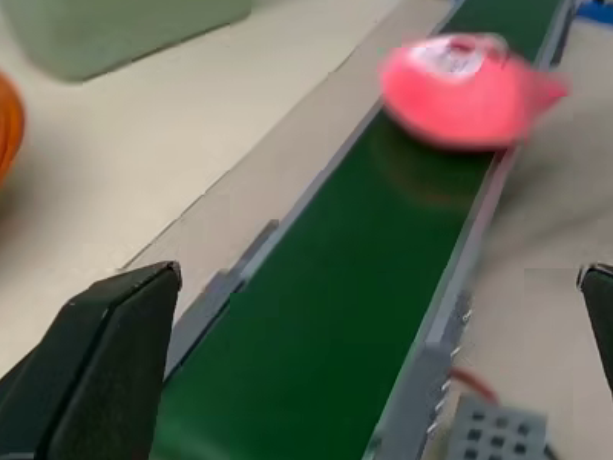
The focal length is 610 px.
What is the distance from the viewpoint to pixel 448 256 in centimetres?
28.3

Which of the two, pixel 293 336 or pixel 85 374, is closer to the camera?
pixel 85 374

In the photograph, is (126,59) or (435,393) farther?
(126,59)

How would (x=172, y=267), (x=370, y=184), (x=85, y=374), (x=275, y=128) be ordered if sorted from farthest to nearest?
(x=275, y=128) > (x=370, y=184) > (x=172, y=267) > (x=85, y=374)

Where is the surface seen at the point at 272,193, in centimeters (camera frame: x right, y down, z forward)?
(-2.4, -2.5, 42.2)

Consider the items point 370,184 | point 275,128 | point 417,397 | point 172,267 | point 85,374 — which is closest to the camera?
point 85,374

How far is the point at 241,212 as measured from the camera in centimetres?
40.7

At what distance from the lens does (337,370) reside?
0.233 meters

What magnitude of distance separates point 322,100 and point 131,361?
46.7cm

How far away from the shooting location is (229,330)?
0.247m

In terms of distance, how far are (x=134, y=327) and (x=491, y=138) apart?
0.958ft

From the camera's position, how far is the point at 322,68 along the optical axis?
0.572 m

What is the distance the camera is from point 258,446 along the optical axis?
21.0cm

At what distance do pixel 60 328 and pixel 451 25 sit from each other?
48.5 cm

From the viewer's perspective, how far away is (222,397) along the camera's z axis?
0.735 ft

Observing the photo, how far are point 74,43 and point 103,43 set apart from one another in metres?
0.026

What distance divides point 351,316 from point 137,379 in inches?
7.00

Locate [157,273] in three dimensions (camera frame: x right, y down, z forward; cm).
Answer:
(-2.3, 0.7, 9.3)

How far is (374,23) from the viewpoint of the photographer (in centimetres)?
65.8

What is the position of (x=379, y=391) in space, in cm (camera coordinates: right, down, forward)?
(2.8, 6.1, 22.7)

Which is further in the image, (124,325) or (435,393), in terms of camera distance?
(435,393)

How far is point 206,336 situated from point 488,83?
209 millimetres

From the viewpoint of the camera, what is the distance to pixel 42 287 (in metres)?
0.351
